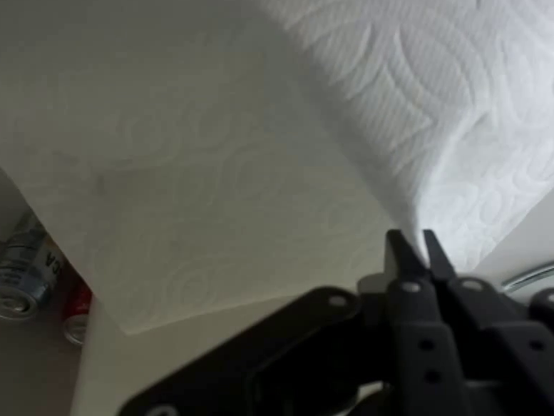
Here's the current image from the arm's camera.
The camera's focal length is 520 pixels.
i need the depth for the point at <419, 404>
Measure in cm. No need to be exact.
About 8 centimeters.
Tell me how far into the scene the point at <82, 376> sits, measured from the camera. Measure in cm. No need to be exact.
Maybe 28 centimeters.
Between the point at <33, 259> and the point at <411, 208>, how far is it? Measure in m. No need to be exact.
About 0.49 meters, straight-line.
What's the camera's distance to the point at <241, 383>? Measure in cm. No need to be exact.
I'd say 9 centimeters.
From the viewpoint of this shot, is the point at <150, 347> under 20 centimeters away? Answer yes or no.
no
